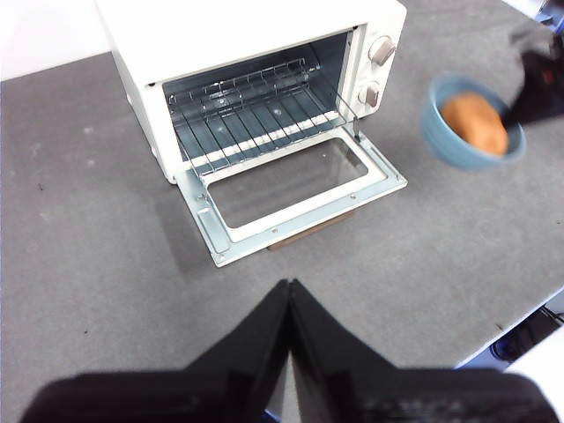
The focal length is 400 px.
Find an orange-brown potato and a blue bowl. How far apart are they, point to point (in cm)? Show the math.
Orange-brown potato: at (471, 116), depth ≈ 44.2 cm
Blue bowl: at (447, 145), depth ≈ 43.9 cm
Gap across the image ≈ 4.2 cm
Depth gap = 44.2 − 43.9 = 0.3 cm
Total distance = √(gap across the image² + depth gap²) = √(4.2² + 0.3²) = 4.2 cm
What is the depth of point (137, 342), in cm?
46.9
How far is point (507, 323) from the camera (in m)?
0.50
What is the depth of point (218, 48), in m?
0.45
